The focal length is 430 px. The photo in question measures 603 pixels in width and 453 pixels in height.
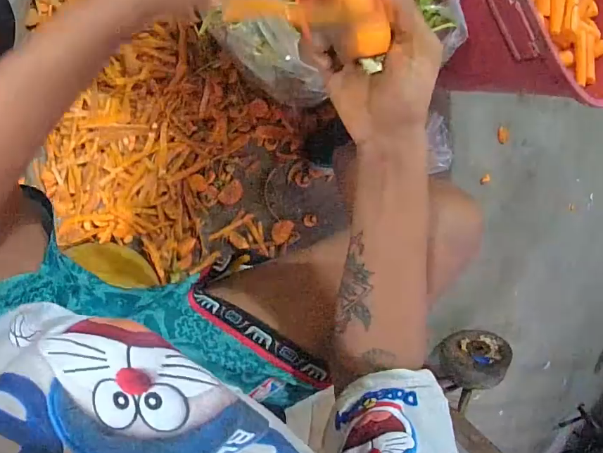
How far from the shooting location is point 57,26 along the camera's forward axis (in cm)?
19.6

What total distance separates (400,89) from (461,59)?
2.805ft

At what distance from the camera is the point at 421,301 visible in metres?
0.369

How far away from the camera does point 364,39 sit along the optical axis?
0.853 ft

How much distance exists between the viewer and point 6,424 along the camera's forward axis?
0.555ft

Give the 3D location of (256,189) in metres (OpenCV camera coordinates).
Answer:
(-0.093, -0.075, 0.889)

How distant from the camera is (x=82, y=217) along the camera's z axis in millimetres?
745

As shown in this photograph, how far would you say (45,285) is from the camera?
0.367 m

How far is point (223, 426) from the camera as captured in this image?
0.261 metres

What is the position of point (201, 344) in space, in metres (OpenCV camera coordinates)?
(-0.101, 0.126, 0.440)

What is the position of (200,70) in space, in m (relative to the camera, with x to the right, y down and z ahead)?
(-0.179, -0.289, 0.753)

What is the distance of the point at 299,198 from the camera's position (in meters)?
0.926

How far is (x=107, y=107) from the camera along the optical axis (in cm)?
68.4
